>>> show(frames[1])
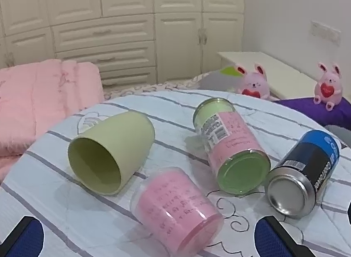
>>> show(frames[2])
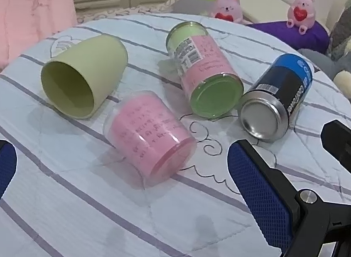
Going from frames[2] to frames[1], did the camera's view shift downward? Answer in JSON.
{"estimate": "no"}
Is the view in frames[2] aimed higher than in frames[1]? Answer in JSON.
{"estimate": "no"}
